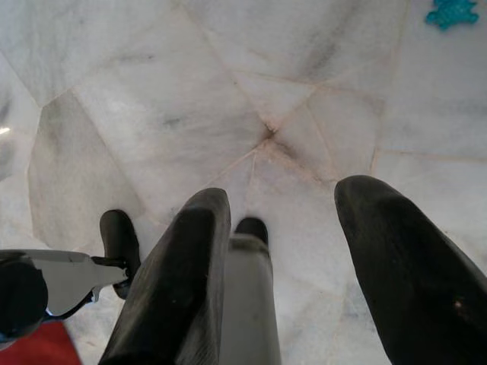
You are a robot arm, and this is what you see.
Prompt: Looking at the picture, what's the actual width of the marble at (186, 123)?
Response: about 0.320 metres

